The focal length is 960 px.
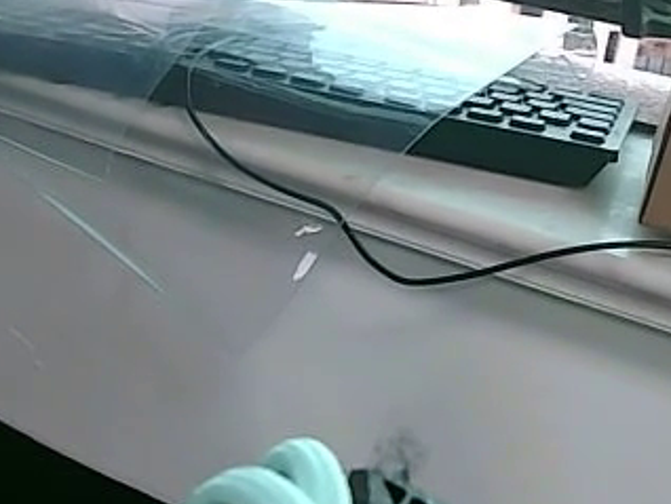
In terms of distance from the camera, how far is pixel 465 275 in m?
0.398

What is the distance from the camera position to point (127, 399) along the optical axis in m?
0.570

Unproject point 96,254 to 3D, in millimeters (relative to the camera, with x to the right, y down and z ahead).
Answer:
(-130, 2, 536)

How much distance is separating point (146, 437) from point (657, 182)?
345 millimetres

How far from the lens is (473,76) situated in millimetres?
463

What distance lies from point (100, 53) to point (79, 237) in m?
0.109

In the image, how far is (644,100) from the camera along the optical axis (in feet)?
1.575

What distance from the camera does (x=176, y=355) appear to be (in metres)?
0.537

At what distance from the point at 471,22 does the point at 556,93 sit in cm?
8.3

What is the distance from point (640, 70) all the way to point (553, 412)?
0.656 feet

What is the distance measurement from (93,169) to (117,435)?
17.1cm

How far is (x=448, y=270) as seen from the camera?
420 millimetres

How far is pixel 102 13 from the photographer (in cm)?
50.1

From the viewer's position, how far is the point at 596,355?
1.365 feet

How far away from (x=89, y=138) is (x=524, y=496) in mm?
281

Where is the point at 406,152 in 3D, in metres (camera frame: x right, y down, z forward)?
(0.033, -0.045, 0.444)

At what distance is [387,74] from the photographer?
0.465 metres

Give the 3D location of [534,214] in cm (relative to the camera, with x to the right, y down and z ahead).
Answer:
(8.5, -1.6, 40.4)
